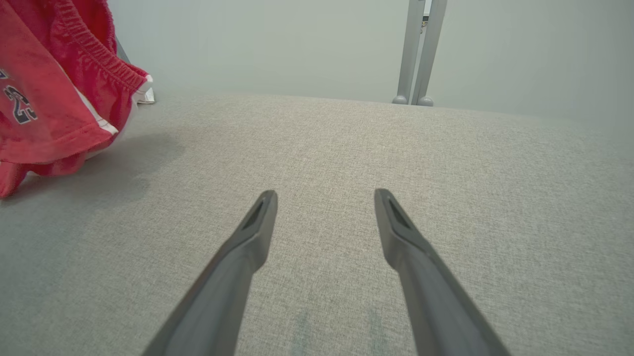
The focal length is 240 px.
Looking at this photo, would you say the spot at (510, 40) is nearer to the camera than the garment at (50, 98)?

no

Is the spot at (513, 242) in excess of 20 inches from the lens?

no

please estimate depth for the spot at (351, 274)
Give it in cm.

Estimated at 18.8 centimetres.

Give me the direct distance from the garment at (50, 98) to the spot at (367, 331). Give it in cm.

Around 30.7 centimetres, point to point.

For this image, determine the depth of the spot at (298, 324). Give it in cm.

Roughly 16.9 centimetres from the viewpoint.

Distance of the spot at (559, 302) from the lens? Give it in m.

The depth is 0.162 metres.

